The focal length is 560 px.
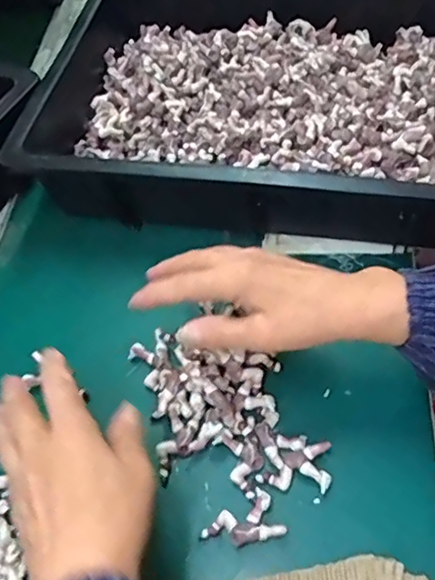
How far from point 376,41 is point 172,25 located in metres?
0.24

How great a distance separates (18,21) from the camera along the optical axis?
80.3cm

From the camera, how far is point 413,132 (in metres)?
0.51

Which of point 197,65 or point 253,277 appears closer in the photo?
point 253,277

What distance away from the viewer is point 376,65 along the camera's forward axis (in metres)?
0.59

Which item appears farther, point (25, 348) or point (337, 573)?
point (25, 348)

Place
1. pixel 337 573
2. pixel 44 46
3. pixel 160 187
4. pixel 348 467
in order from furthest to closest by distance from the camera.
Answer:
1. pixel 44 46
2. pixel 160 187
3. pixel 348 467
4. pixel 337 573

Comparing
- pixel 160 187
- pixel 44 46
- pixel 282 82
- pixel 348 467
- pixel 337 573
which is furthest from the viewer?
pixel 44 46

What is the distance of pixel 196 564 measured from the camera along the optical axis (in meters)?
0.39

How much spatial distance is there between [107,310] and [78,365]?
54mm

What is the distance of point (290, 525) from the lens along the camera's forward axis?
0.39 meters

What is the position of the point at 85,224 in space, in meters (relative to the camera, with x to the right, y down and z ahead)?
(-0.126, -0.064, 0.550)

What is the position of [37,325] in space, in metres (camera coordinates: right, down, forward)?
(-0.152, 0.030, 0.495)

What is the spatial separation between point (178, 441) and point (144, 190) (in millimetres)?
209

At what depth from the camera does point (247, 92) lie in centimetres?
57.7

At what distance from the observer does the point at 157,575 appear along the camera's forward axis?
386 mm

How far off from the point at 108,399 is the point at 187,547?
131 mm

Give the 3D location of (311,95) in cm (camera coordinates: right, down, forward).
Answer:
(9.5, -19.5, 55.3)

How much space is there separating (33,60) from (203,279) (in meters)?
0.49

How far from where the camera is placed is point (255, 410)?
434 mm

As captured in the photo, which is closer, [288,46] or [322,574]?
[322,574]

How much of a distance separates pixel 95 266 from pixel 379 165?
27.6cm

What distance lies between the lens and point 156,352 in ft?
1.53
